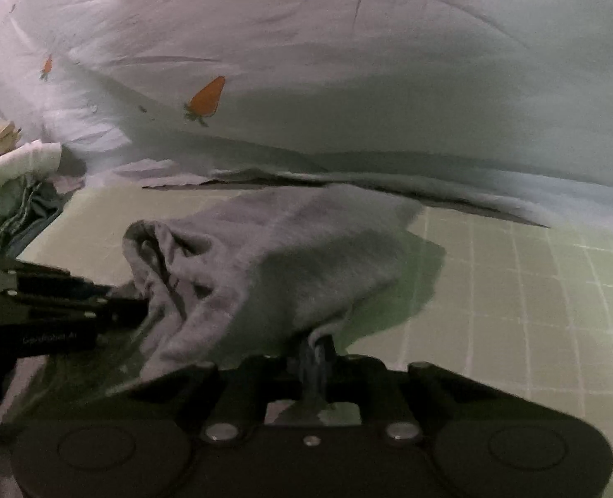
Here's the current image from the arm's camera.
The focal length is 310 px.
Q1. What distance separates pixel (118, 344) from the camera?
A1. 16.3 cm.

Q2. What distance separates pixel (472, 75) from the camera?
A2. 17.5 cm.

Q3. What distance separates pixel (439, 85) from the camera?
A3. 19.0 cm.

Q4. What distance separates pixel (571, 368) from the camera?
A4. 11.2 cm.

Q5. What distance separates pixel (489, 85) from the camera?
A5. 17.5 cm.

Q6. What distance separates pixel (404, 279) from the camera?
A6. 18.8 cm.

